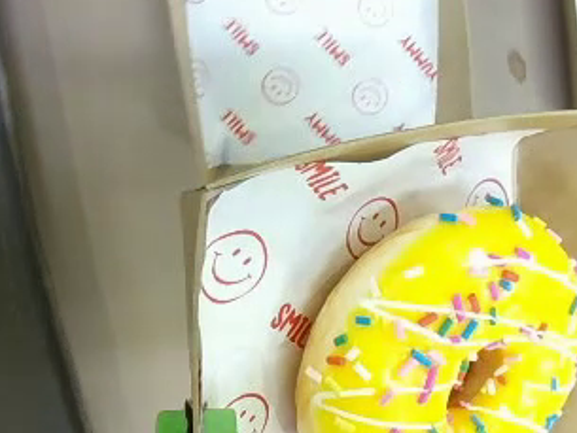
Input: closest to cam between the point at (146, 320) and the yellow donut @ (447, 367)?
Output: yellow donut @ (447, 367)
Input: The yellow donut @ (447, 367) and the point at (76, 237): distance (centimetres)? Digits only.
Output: 23.4
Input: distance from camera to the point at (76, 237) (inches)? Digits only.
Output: 13.2
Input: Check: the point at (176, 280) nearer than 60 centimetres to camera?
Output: Yes.
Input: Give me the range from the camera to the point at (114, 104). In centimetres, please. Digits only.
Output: 32.0
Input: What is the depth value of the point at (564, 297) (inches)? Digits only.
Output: 6.4
